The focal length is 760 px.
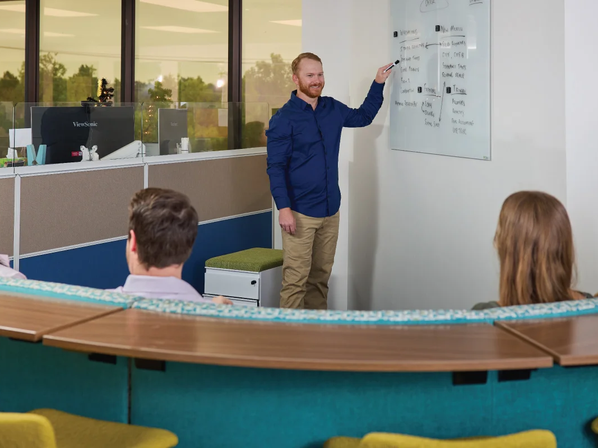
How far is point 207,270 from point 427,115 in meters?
1.68

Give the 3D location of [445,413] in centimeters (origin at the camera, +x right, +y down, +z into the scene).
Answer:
(33, 42, 170)

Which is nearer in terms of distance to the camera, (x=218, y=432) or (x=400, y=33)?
(x=218, y=432)

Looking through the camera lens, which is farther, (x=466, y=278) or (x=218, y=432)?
(x=466, y=278)

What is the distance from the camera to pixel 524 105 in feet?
10.8

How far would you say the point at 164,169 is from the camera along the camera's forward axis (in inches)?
185

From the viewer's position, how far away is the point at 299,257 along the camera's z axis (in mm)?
4156

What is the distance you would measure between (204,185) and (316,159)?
1.16 meters

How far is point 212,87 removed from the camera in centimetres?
678

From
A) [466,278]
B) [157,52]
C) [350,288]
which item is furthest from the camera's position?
[157,52]

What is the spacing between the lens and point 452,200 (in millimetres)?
3797

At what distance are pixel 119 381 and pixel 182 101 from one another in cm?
544

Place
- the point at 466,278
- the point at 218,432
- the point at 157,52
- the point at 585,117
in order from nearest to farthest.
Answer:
the point at 218,432 < the point at 585,117 < the point at 466,278 < the point at 157,52

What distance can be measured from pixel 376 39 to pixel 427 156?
0.84m

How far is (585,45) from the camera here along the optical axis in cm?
302

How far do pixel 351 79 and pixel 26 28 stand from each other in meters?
4.12

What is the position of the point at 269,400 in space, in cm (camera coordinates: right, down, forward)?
(-7, 40, 170)

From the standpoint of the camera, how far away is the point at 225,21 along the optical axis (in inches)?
264

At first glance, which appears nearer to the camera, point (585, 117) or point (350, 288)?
point (585, 117)

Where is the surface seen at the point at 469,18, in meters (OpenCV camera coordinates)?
(0.80, -0.96, 3.55)

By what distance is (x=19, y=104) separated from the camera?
400 centimetres

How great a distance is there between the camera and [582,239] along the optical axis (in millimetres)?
3165

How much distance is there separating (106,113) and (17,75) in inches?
134
